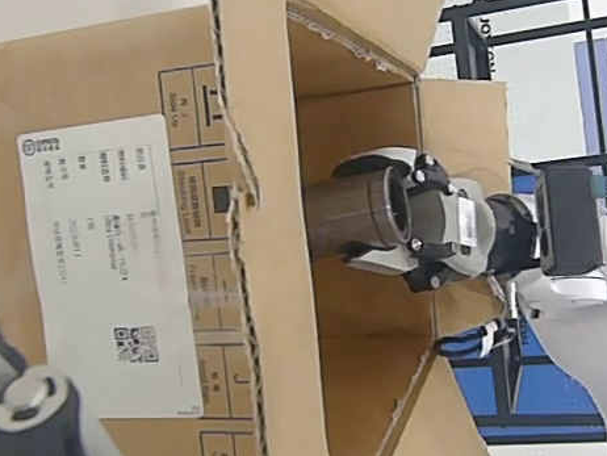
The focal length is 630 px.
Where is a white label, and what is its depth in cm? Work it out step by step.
Location: (105, 249)
Edge pixels: (89, 125), (129, 416)
Size in the image = √((129 − 89)² + (416 − 125)²) = 294 px
True size ≈ 12.7 cm
Distance from the camera = focal length × true size ÷ size in the image = 630 × 12.7 ÷ 294 = 27.2 cm
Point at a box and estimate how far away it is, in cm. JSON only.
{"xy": [141, 162], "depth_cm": 25.7}
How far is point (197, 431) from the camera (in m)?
0.266
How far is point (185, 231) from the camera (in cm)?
25.7
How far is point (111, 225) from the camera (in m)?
0.264
